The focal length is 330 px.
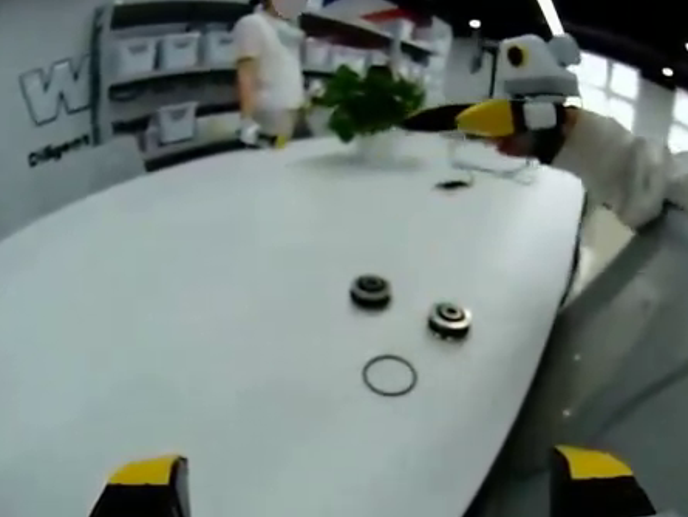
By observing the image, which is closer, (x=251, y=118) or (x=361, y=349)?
(x=361, y=349)

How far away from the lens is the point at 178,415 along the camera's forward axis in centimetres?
20.6

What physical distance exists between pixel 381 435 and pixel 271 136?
1229mm

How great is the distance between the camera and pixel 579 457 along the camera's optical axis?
0.07 metres

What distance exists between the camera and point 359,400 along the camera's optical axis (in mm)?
230

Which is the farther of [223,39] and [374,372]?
[223,39]

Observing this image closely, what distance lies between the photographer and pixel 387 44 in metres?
3.25

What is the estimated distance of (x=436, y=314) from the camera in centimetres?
29.7

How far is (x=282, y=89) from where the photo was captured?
134.9 cm

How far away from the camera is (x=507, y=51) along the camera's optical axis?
0.837 ft

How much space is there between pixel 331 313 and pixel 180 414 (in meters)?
0.17

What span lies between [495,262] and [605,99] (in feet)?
17.25

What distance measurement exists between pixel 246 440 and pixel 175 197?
651mm

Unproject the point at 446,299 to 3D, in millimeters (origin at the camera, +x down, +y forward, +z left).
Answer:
(44, 352, -113)

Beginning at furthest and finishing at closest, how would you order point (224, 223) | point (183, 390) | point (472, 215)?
point (472, 215) > point (224, 223) > point (183, 390)

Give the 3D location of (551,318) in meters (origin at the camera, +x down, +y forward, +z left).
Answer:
(0.063, 0.323, -0.240)

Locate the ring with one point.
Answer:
(390, 373)

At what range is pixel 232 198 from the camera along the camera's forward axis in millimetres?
652
